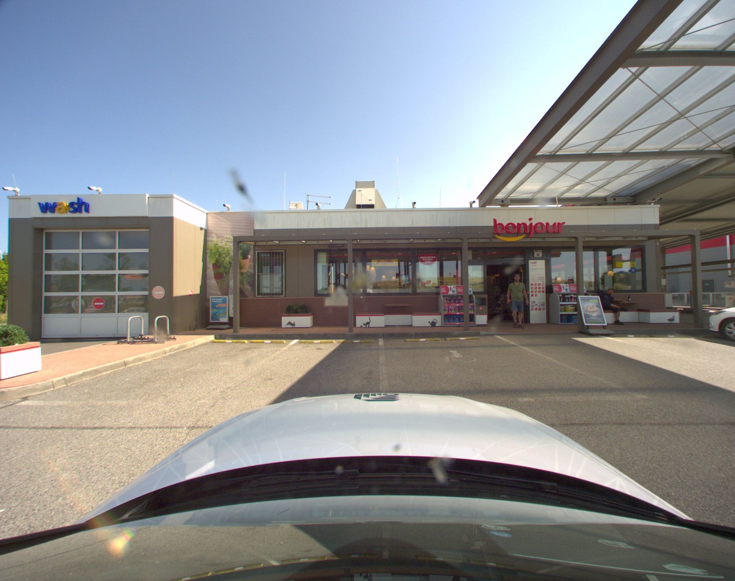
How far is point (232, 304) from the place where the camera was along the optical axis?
33.2ft

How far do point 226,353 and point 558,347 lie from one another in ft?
26.3

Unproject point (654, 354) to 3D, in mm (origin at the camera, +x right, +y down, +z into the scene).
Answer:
(6009, 1368, 5852)

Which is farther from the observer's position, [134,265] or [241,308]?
[134,265]

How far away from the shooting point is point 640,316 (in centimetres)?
1018

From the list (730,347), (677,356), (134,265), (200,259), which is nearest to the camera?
(677,356)

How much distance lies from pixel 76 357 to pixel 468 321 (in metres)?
10.4

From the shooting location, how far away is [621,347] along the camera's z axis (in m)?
6.46

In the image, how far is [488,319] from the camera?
12.1 metres

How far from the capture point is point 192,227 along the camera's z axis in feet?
31.8

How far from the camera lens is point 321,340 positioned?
7.91 meters

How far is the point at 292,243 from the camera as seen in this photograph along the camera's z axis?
10366 millimetres

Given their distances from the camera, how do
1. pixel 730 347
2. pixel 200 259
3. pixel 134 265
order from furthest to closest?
pixel 134 265 > pixel 200 259 > pixel 730 347

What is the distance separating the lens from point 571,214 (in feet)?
34.1

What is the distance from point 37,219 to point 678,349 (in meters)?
18.1

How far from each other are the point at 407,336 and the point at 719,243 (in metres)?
33.2

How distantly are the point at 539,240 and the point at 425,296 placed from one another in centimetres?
478

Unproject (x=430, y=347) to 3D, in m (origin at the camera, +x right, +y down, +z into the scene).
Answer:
(1.46, 1.46, 6.99)

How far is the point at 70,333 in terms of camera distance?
8866 millimetres

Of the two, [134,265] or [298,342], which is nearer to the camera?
[298,342]

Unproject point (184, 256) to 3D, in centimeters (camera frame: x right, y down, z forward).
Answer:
(-627, -108, 915)

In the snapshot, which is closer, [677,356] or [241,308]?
[677,356]

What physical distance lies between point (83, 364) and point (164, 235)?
4871 millimetres
